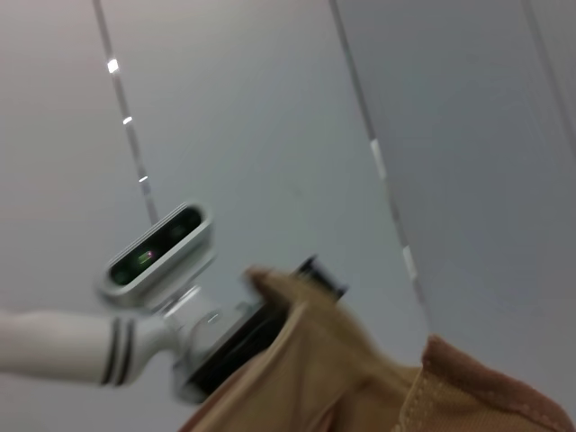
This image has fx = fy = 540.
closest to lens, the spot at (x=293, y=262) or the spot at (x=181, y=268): spot at (x=181, y=268)
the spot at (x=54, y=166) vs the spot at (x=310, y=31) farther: spot at (x=310, y=31)
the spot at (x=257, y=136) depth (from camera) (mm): 875
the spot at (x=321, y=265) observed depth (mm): 868
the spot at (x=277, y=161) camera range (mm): 877
